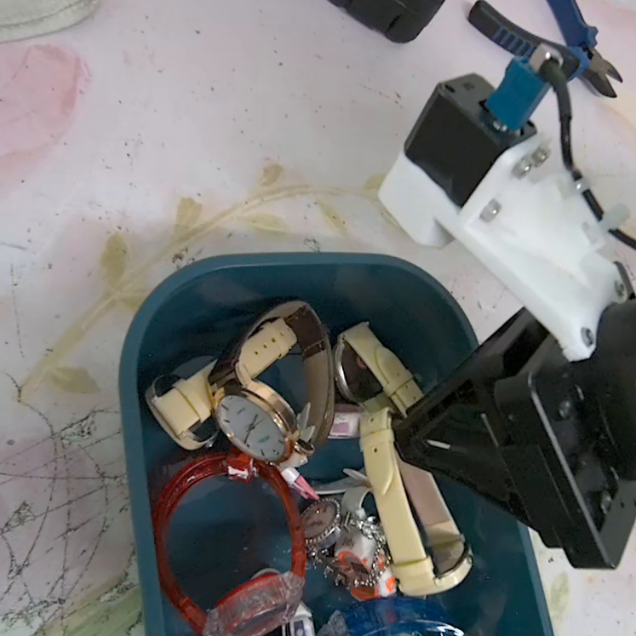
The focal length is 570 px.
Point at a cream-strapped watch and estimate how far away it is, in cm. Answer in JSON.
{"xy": [378, 386], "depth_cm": 28.7}
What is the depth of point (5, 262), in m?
0.256
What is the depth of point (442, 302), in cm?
27.8
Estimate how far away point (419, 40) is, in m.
0.420
